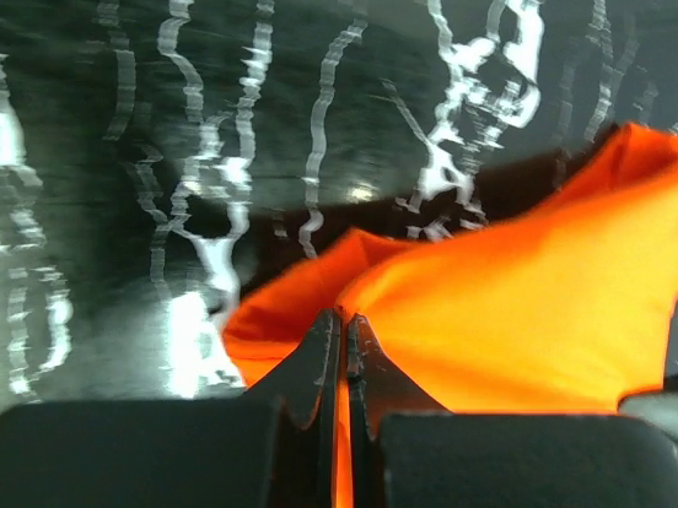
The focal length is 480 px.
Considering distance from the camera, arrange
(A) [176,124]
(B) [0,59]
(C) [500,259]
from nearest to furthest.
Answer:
(B) [0,59]
(A) [176,124]
(C) [500,259]

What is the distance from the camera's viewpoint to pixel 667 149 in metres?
0.245

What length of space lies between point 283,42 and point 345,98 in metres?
0.030

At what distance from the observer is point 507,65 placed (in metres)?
0.206

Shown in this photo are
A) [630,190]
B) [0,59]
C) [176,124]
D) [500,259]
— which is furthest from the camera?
[630,190]

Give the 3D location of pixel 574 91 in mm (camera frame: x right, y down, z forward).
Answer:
(114, -79, 229)

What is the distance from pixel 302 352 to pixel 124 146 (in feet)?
0.292

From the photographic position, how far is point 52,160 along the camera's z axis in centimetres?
14.0

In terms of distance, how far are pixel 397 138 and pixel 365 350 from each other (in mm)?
108

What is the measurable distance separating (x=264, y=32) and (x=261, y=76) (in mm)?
14

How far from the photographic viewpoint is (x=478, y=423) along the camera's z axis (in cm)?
3.3

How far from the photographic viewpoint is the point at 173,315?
0.557ft

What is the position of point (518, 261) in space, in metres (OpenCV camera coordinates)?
(0.077, 0.003, 0.203)

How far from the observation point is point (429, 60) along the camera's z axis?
0.615 feet

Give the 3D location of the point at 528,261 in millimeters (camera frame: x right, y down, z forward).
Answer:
(83, 3, 206)

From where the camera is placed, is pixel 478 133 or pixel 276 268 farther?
pixel 478 133

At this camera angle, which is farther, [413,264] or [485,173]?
[485,173]

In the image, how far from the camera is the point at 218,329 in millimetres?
179

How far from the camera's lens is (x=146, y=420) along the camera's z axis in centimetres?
3.4

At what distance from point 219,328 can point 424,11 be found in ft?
0.465

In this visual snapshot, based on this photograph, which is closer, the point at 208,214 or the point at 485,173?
the point at 208,214

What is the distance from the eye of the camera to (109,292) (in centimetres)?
15.8

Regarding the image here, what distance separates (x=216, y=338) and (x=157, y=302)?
2.6 cm
